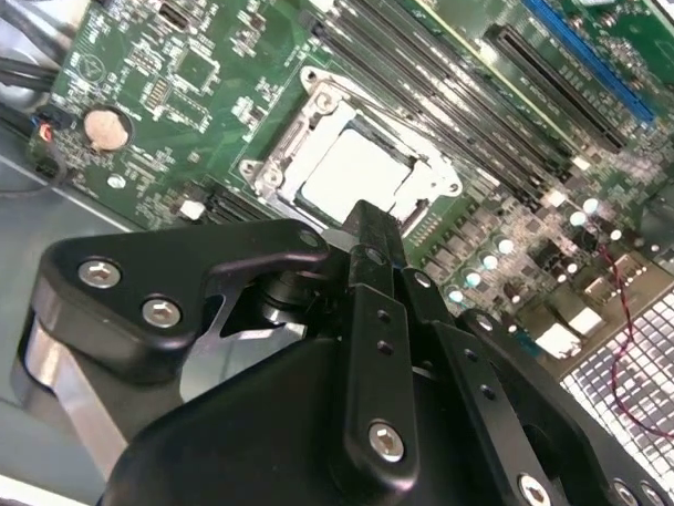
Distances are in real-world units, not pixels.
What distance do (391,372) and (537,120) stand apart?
192mm

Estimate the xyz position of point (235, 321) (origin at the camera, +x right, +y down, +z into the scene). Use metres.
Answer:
(-0.025, 0.017, 0.110)

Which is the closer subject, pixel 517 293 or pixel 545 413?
pixel 545 413

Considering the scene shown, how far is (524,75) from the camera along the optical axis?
0.212 m

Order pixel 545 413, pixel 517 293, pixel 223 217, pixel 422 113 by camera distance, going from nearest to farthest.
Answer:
pixel 545 413, pixel 422 113, pixel 223 217, pixel 517 293

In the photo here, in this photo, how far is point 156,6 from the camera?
7.25 inches

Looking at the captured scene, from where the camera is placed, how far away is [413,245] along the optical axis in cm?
25.4

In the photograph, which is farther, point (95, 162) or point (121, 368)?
point (95, 162)

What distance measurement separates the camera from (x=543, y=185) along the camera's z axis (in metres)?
0.225

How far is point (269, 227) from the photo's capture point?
4.37 inches

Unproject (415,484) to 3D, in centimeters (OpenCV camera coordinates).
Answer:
(1.2, 3.6, 6.8)

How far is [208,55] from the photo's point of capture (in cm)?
20.6

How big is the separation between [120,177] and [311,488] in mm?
215

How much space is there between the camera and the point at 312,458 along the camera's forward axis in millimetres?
66

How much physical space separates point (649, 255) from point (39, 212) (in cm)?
32.4

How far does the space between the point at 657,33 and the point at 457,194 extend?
0.112 meters

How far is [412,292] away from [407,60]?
13.4 cm

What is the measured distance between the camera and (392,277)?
0.123m

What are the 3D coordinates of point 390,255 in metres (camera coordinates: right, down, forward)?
(0.017, 0.001, 0.138)

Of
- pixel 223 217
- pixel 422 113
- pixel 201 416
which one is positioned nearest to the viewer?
pixel 201 416

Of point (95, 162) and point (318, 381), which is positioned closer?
point (318, 381)

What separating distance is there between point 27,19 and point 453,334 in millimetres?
245

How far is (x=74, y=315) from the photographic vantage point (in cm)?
6.7
